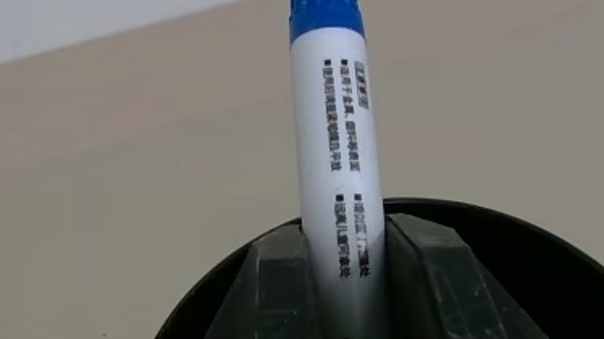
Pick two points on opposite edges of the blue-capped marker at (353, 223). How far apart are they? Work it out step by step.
Actual size ~ 1.2 cm
Edge pixels: (303, 229), (384, 220)
Apparent size = sqrt((384 - 303)**2 + (229 - 220)**2) = 81 px
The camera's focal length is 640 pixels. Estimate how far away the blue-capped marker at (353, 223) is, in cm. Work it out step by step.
Depth = focal length * actual size / apparent size = 640 * 1.2 / 81 = 9.5 cm
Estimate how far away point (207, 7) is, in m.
0.584
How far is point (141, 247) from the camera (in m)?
0.309
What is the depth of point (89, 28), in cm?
55.6
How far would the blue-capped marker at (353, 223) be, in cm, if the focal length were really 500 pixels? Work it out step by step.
Depth = focal length * actual size / apparent size = 500 * 1.2 / 81 = 7.4 cm
